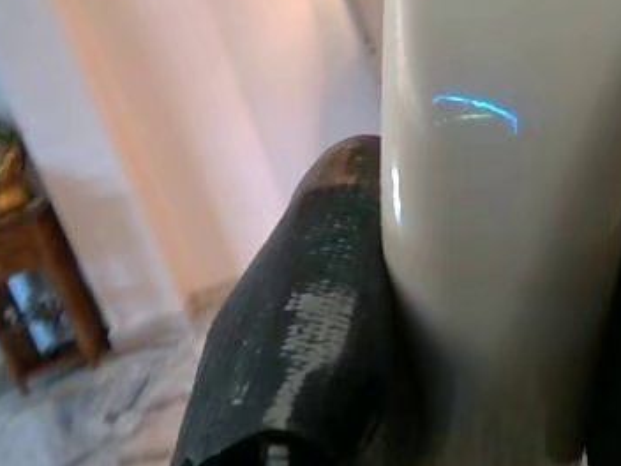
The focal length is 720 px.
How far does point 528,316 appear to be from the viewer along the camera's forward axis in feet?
0.20

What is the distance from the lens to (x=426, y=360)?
0.216 ft

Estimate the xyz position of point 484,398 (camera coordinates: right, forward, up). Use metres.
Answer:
(0.016, 0.067, -0.015)

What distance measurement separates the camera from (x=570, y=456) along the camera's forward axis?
2.82 inches

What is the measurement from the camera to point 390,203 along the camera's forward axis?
2.48 inches

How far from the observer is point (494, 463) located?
0.233 ft

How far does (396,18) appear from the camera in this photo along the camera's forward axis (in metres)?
0.06

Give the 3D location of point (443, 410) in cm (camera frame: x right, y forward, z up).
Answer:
(1.3, 6.8, -1.7)

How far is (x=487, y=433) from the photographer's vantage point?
0.07 metres

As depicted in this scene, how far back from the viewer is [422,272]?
6.2 centimetres

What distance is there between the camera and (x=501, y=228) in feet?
0.19
